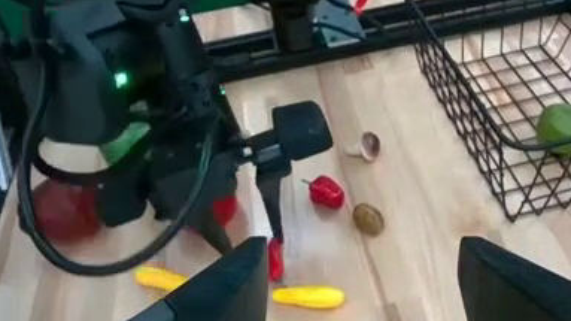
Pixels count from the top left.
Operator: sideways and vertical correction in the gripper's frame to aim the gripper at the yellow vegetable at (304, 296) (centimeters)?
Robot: 3.2 left, 17.6 down
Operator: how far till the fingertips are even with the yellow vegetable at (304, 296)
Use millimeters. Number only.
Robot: 248
